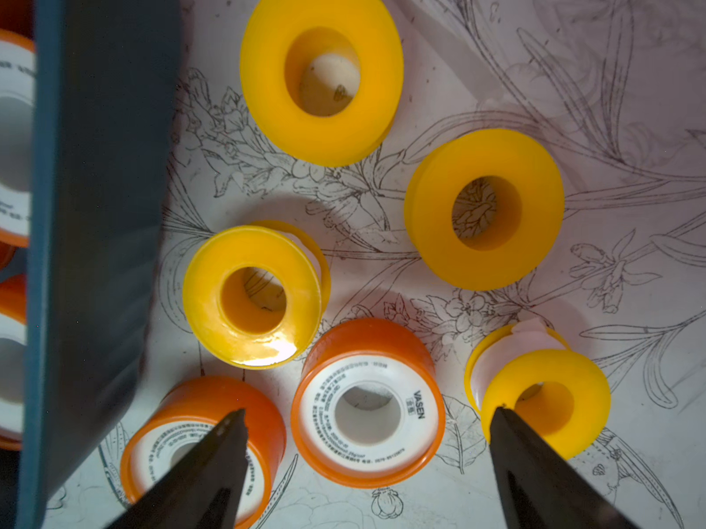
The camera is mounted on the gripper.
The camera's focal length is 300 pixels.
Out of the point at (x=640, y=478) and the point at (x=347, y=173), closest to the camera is the point at (x=347, y=173).
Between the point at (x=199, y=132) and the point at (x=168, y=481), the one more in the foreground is the point at (x=168, y=481).
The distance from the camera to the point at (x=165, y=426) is 14 centimetres.
